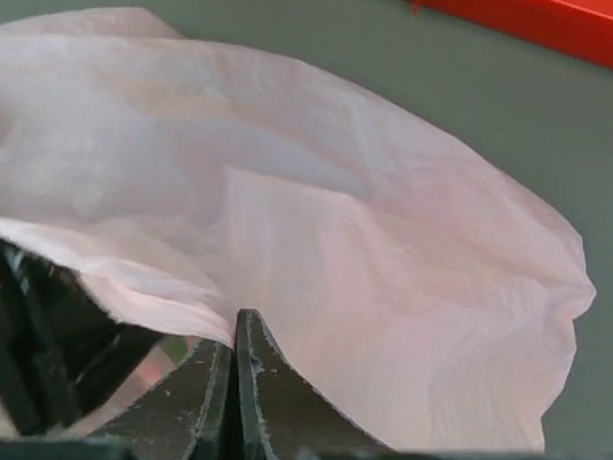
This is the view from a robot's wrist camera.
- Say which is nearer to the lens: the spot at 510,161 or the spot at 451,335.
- The spot at 451,335
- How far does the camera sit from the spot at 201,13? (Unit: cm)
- 42.6 cm
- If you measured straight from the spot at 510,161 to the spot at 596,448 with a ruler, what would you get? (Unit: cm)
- 17.7 cm
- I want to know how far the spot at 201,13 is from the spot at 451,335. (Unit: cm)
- 26.8 cm
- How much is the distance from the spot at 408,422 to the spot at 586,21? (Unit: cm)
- 23.6 cm
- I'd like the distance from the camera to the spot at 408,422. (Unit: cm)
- 32.5 cm
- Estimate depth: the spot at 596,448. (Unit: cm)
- 37.4 cm
